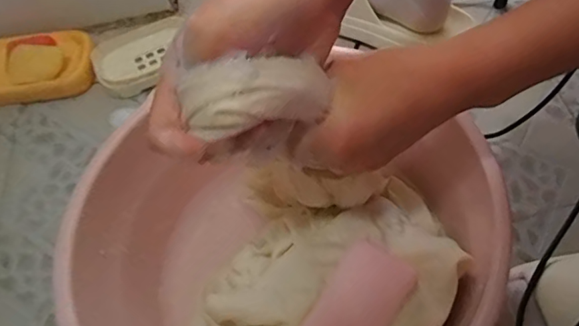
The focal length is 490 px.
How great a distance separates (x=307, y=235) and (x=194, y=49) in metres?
0.189

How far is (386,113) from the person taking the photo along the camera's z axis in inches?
10.62

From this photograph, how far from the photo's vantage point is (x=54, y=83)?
609 millimetres

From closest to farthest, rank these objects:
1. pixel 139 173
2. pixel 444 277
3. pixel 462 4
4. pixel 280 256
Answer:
pixel 444 277, pixel 280 256, pixel 139 173, pixel 462 4

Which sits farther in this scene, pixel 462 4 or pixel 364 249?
pixel 462 4

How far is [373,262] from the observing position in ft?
1.137

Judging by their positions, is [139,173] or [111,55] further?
[111,55]

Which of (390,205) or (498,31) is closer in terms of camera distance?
(498,31)

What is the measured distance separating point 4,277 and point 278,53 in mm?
393

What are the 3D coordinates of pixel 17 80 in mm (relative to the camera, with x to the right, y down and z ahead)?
(-291, -94, 601)

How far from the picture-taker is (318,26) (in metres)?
0.261

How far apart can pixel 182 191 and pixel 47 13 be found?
0.327m

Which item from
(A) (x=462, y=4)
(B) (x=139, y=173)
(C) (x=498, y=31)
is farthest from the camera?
(A) (x=462, y=4)

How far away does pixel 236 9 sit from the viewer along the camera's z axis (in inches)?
9.42

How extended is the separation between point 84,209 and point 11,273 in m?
0.179

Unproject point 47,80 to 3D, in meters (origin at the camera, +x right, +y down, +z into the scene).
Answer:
(-0.264, -0.095, 0.608)

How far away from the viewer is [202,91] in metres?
0.235

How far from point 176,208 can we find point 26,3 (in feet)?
1.125

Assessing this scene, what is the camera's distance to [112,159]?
40.7cm

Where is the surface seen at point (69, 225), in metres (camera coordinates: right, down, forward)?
(-0.147, 0.042, 0.377)

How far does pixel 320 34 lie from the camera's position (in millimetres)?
265

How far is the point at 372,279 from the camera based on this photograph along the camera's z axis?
1.118 feet

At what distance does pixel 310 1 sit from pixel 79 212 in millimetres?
234
